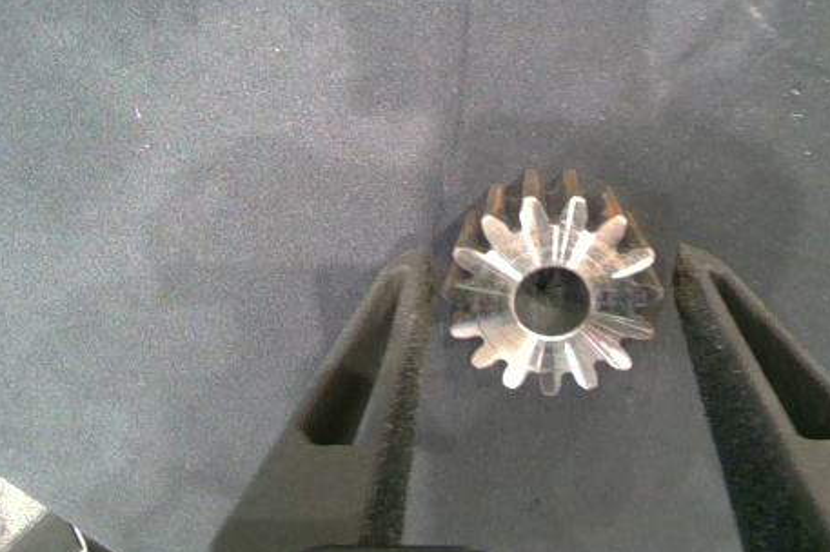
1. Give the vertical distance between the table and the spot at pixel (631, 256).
approx. 2.6 cm
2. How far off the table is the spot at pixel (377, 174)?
approx. 0.0 cm
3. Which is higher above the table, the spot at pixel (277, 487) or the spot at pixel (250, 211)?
the spot at pixel (277, 487)
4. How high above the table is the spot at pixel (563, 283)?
approx. 2.5 cm
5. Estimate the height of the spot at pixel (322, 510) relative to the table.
approx. 7.9 cm
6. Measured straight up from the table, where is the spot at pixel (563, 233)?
approx. 2.8 cm
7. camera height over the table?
approx. 13.0 cm
